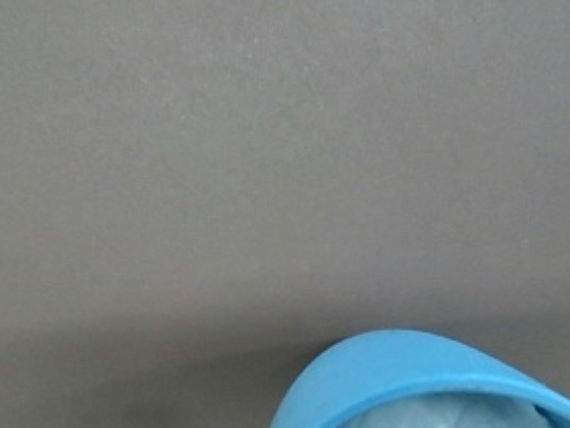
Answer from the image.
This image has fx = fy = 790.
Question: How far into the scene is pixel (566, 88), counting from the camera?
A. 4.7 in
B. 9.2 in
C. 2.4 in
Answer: B

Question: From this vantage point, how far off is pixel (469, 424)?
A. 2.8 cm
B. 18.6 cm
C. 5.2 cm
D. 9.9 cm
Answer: B

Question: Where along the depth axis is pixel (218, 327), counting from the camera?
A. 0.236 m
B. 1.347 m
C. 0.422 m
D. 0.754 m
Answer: A

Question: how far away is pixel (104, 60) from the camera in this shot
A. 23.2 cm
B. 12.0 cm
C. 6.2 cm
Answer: A

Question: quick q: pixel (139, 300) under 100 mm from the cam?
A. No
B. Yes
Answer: A

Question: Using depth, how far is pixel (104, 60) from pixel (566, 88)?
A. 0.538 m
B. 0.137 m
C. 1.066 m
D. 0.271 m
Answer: B

